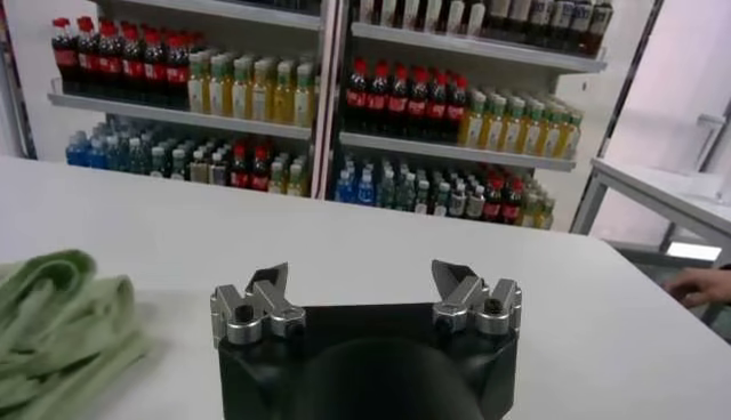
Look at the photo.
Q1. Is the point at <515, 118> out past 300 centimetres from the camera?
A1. Nope

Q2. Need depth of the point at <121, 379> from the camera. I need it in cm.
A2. 25.5 centimetres

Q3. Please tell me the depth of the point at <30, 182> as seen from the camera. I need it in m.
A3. 0.491 metres

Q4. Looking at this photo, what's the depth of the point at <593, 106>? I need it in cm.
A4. 134.2 centimetres

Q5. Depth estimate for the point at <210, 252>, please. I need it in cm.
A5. 40.9 centimetres

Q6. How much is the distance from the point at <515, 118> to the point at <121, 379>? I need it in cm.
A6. 134.8 centimetres

